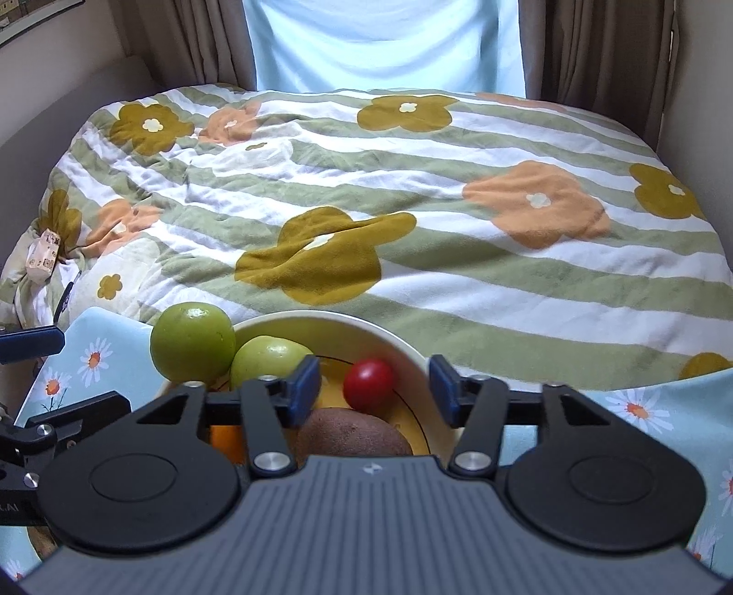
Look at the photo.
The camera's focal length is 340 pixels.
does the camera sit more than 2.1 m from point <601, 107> no
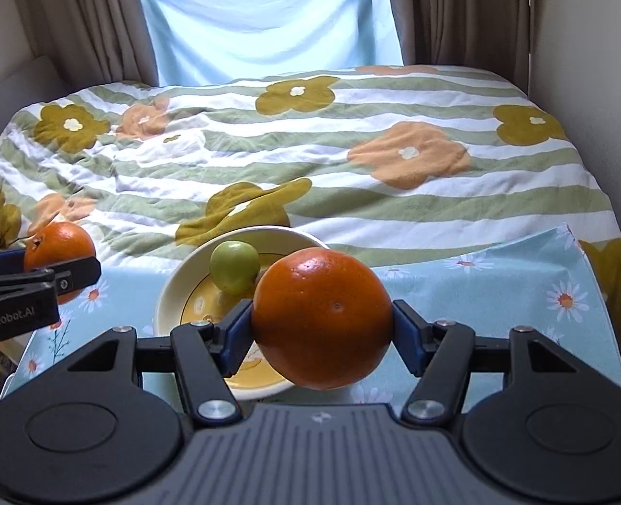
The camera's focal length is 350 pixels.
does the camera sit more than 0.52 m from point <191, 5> yes
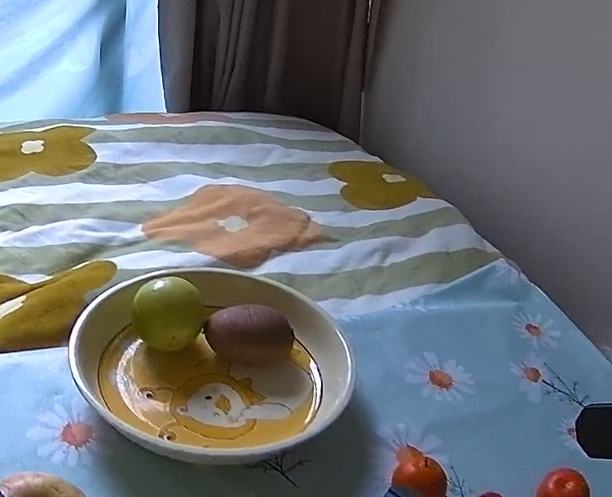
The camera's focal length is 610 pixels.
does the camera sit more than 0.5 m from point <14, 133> yes
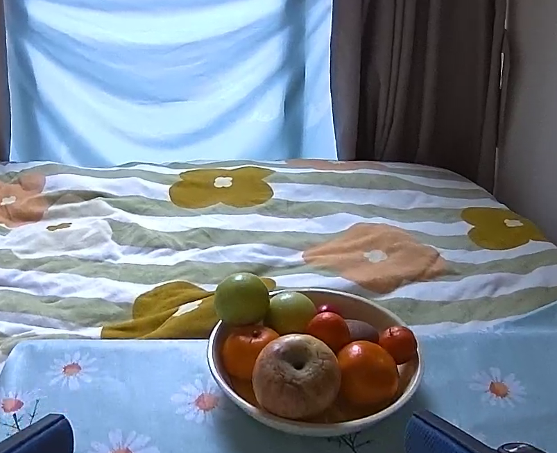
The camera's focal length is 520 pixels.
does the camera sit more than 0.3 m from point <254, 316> yes
